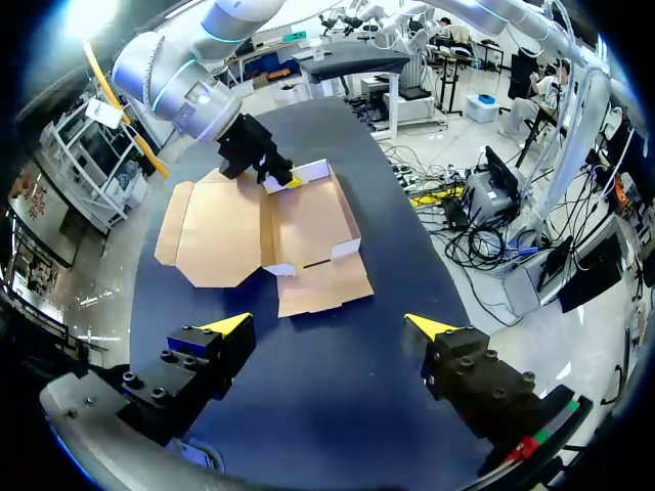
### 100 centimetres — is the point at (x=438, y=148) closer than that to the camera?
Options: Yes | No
No

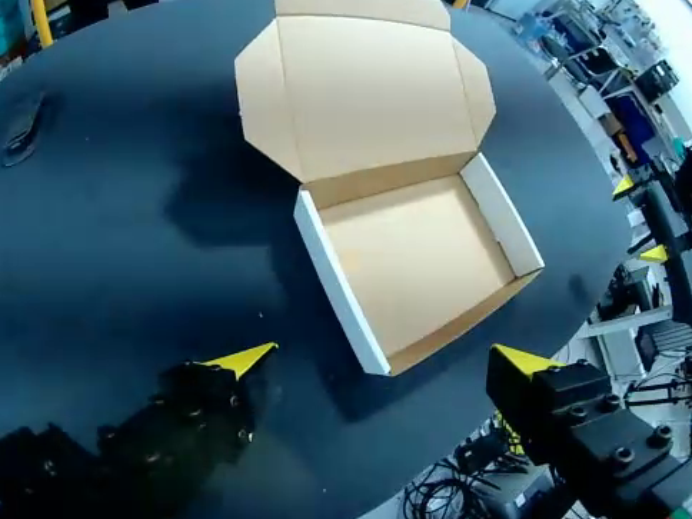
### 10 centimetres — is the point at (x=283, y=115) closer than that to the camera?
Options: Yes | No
No

